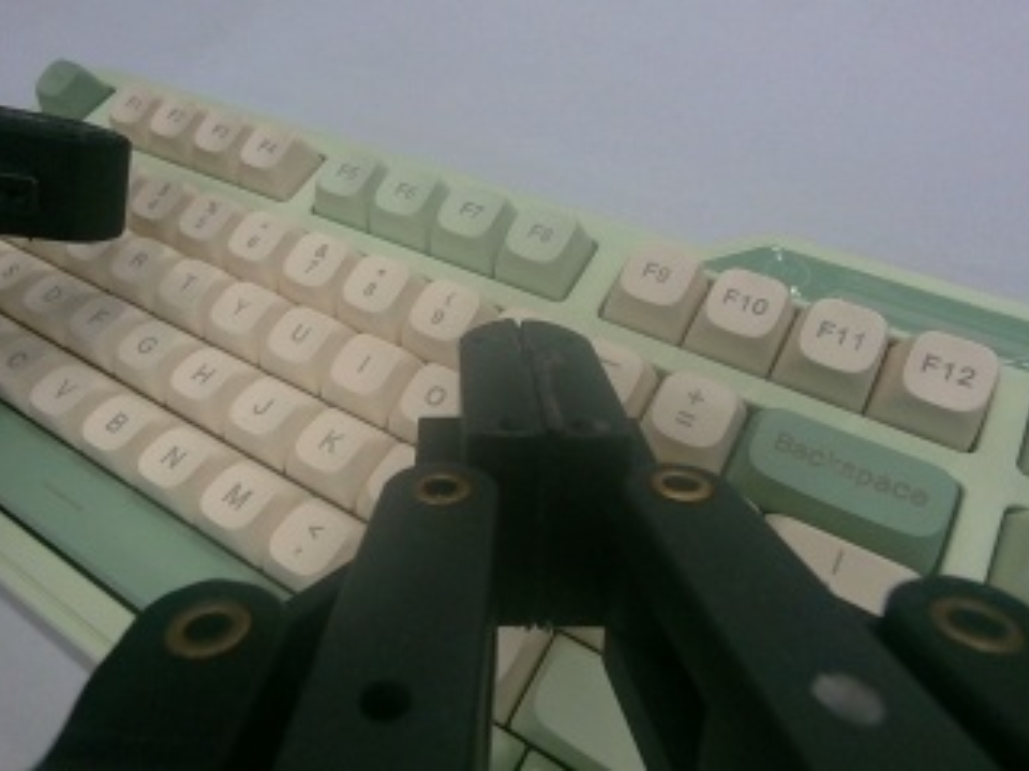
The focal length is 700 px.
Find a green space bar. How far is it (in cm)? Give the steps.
Location: (110, 531)
Edges: (58, 547), (108, 473)
Span in pixels = sqrt((108 - 58)^2 + (547 - 473)^2) = 89 px
Actual span: about 1.8 cm
Distance = focal length * actual span / span in pixels = 700 * 1.8 / 89 = 14.2 cm
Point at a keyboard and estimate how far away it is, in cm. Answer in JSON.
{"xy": [139, 399], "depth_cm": 15.9}
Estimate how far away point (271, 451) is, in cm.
14.7
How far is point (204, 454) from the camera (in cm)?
14.7
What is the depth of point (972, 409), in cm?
12.3
